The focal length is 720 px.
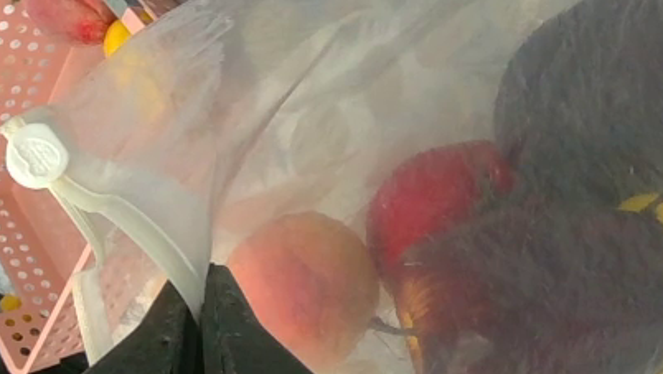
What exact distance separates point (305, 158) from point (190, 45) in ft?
0.134

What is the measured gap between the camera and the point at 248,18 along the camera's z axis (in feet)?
0.616

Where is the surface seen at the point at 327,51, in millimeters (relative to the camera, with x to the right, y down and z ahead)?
(-2, -36, 193)

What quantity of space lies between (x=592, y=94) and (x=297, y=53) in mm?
111

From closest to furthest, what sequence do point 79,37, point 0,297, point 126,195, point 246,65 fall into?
point 126,195, point 246,65, point 79,37, point 0,297

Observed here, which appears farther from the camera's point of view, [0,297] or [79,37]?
[0,297]

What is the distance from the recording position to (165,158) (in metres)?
0.149

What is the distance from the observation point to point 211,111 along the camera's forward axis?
0.545 ft

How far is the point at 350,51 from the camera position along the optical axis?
7.78 inches

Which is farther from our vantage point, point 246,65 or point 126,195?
point 246,65

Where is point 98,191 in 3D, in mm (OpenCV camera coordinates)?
(-46, 1, 136)

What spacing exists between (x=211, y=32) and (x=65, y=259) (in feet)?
1.557

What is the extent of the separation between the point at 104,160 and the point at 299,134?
55 mm

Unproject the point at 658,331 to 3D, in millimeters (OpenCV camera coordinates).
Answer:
(98, 44, 238)

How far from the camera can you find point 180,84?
0.547 feet

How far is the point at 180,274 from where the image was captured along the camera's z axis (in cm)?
12.5

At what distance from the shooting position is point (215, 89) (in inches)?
6.71

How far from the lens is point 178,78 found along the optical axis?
0.168m

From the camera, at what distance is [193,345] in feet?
0.336

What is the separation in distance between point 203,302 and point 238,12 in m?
0.096

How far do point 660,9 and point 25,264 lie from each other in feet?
1.663

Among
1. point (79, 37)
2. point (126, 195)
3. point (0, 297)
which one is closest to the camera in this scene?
point (126, 195)

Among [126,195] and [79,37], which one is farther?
[79,37]
